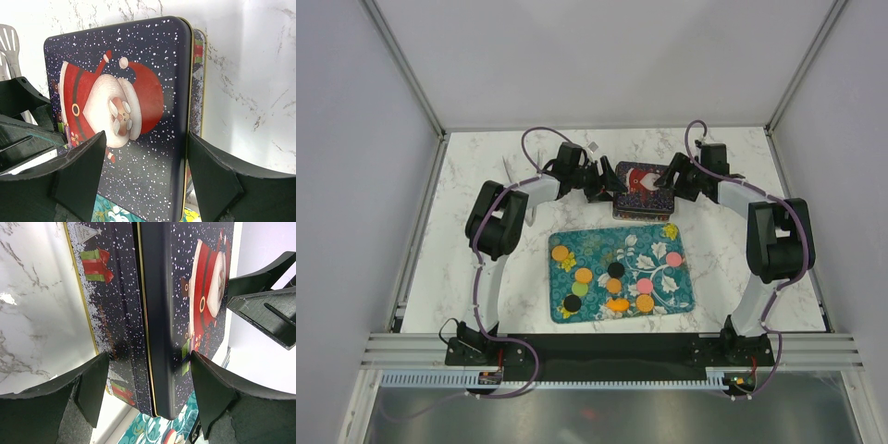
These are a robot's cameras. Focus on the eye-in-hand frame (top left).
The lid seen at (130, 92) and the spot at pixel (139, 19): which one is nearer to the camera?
The nearer one is the lid seen at (130, 92).
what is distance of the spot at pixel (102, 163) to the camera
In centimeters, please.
I'd say 13.6 centimeters.
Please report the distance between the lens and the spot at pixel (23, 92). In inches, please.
Its depth is about 10.3 inches.
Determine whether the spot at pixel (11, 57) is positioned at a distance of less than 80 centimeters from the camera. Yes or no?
yes
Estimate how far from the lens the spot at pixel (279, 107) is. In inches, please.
It's roughly 5.6 inches from the lens.
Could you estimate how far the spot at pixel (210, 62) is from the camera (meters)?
0.166 meters, roughly.
